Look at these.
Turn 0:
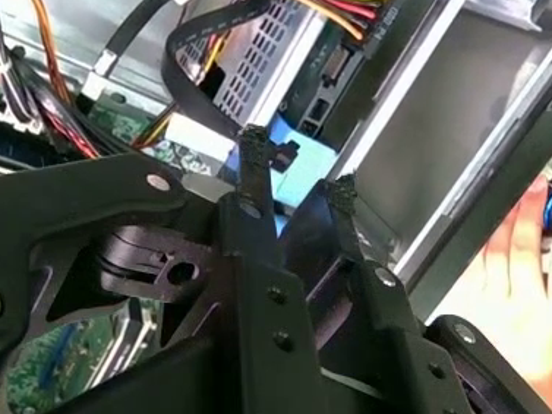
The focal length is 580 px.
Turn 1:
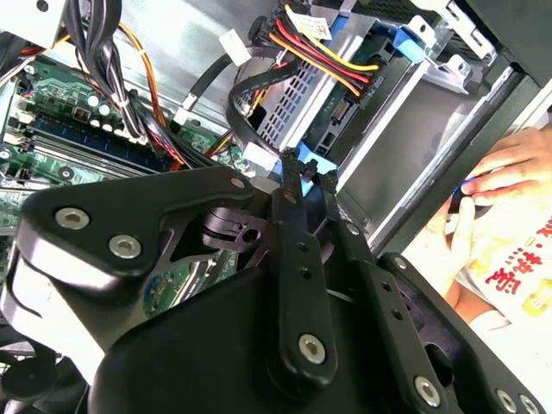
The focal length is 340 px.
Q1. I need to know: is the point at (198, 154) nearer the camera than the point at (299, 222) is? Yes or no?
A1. No

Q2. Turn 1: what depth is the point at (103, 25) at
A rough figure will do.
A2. 159 mm

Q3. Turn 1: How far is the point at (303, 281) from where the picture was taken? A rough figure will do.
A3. 79 mm

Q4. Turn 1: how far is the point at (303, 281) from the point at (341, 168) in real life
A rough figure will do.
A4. 136 mm

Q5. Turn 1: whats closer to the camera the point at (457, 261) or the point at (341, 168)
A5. The point at (341, 168)

